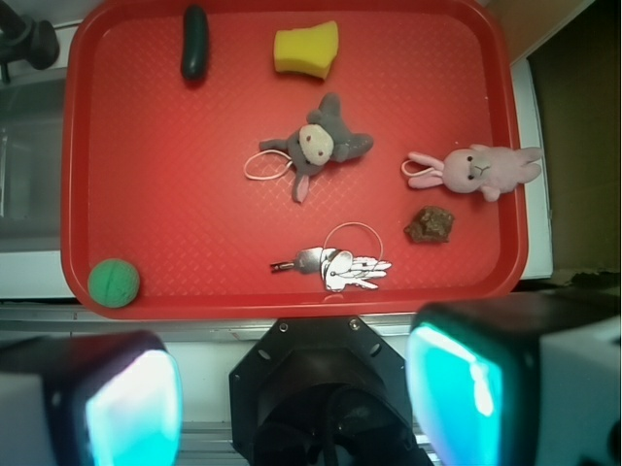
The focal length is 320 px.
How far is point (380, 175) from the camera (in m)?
0.289
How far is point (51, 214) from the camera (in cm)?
28.9
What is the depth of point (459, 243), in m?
0.288
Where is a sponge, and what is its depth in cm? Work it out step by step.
Position in the image: (303, 50)
Endpoints: (274, 50), (336, 50)
Apparent size = 336 - 274 = 62 px
True size ≈ 5.4 cm
Distance from the camera = focal length * true size / apparent size = 320 * 5.4 / 62 = 27.9 cm
